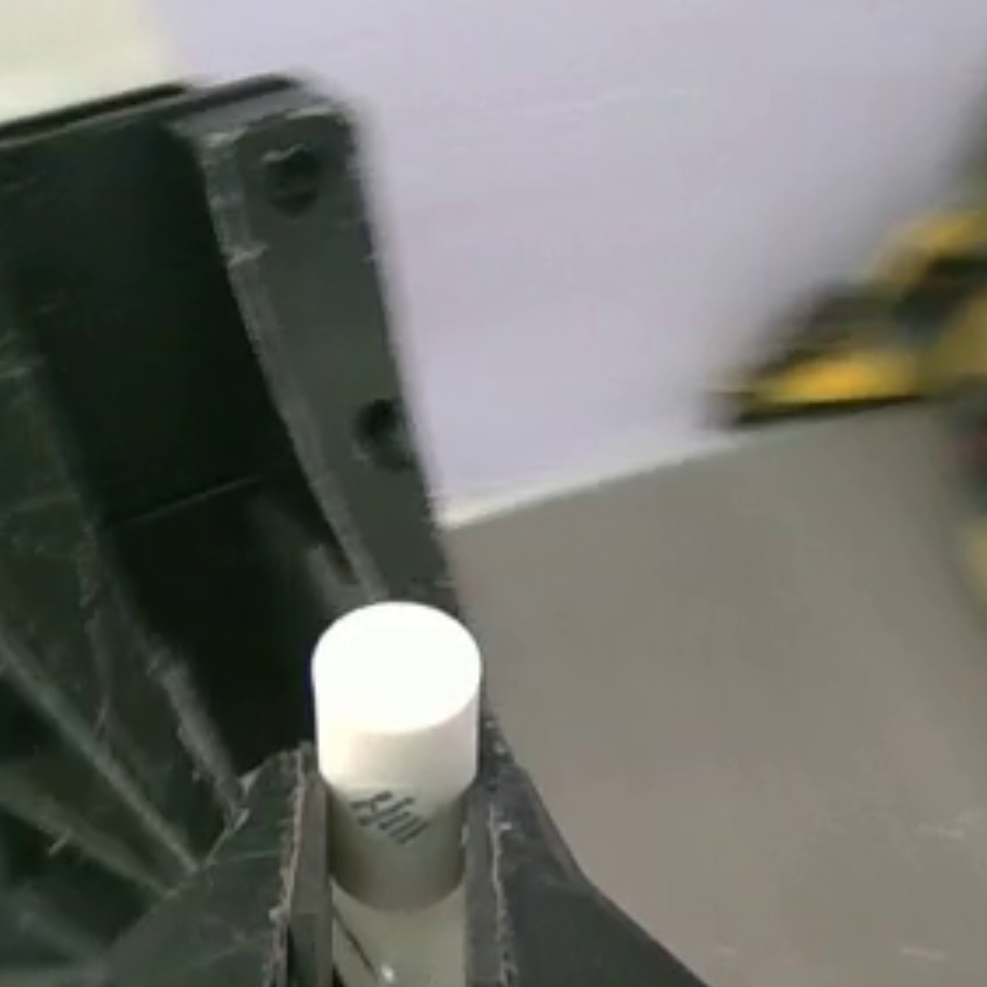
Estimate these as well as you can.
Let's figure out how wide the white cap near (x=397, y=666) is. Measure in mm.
About 15 mm, judging by the image.

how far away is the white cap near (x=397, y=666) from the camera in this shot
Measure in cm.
Depth: 12.9 cm.

